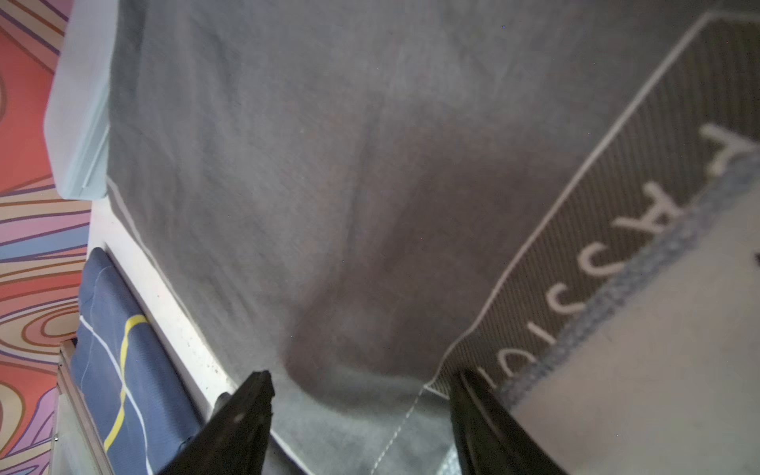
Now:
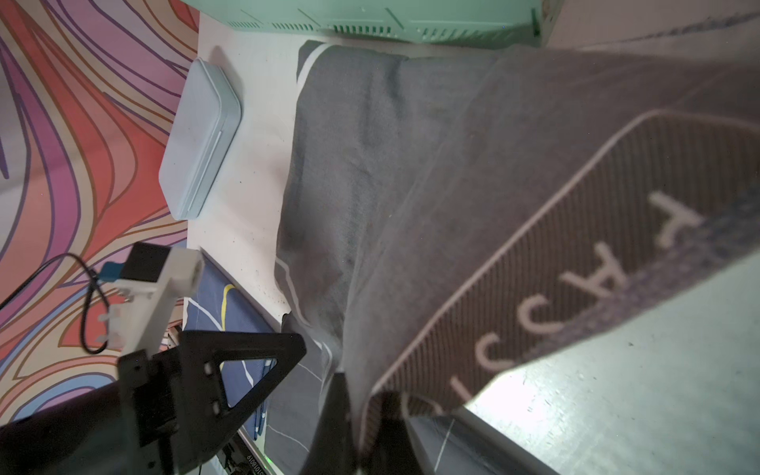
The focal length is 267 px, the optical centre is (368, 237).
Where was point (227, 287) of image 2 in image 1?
[132, 321]
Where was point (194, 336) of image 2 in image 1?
moved
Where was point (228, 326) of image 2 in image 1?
[127, 379]
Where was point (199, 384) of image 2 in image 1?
moved
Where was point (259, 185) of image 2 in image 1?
hidden
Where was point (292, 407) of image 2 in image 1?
out of view
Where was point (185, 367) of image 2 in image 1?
moved
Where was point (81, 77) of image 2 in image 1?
out of view
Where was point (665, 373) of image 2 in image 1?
out of view
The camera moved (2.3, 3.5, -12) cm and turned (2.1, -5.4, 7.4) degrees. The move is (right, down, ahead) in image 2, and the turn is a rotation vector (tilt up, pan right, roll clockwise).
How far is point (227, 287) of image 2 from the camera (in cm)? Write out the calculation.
Same point in image 1: (132, 321)
Lens distortion: small
With the camera's turn undone = (132, 321) rotated by (-2.1, 5.4, -7.4) degrees = (183, 352)
Shift in y = 352 - 287 = 65 px
Pixels from centre = 352 - 237 = 115 px
Depth = (focal length × move down - pixels from centre × move ahead) / shift = (267 × 3.5 - 115 × (-12)) / 65 = (934.5 - (-1380)) / 65 = 2314.5 / 65 = 35.6 cm
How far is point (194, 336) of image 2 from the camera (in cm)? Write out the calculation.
Same point in image 1: it moved, so can't triangulate
Depth ≈ 17.8 cm
